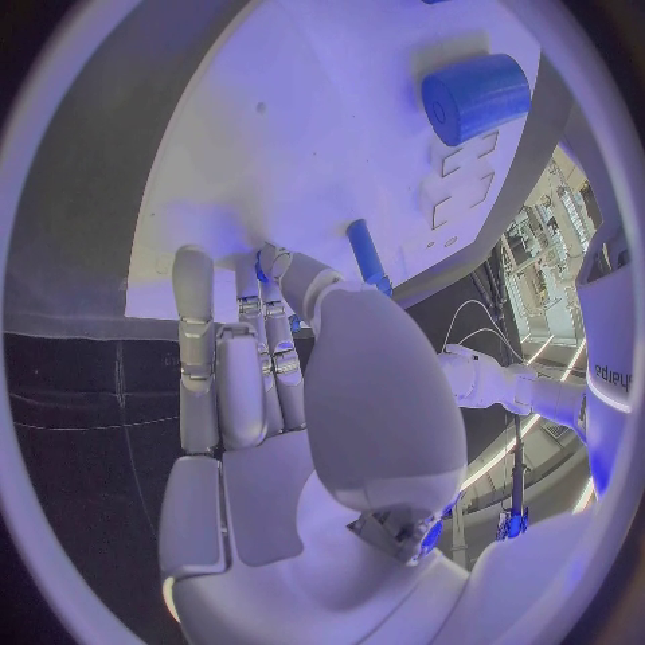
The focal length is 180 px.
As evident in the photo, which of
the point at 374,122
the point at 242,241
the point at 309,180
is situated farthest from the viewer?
the point at 242,241

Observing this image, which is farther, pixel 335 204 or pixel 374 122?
pixel 335 204

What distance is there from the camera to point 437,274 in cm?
40.2

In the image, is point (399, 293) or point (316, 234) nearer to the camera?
point (316, 234)

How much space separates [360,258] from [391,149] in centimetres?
6.5

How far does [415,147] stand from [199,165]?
5.24 inches

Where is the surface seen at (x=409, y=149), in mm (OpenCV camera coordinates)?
(63, -94, 92)

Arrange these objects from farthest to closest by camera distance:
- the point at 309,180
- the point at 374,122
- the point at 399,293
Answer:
the point at 399,293 → the point at 309,180 → the point at 374,122

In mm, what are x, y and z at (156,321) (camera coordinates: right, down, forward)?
(-195, 0, 171)

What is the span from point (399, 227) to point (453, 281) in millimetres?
603

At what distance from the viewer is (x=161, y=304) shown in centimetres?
14.7

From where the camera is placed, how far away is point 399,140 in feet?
0.282

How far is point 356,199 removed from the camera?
0.415 feet

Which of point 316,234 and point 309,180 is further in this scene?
point 316,234

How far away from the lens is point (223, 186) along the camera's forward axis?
8.4cm

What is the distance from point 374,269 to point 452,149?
92 millimetres

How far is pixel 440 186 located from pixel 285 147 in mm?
122

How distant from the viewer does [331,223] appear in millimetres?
143

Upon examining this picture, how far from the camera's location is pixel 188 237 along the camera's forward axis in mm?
101

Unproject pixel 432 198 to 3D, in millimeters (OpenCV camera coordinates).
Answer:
(97, -83, 120)

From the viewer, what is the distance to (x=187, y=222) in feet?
0.300

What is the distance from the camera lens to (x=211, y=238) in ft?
0.365

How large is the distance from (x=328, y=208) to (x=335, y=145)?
45 mm
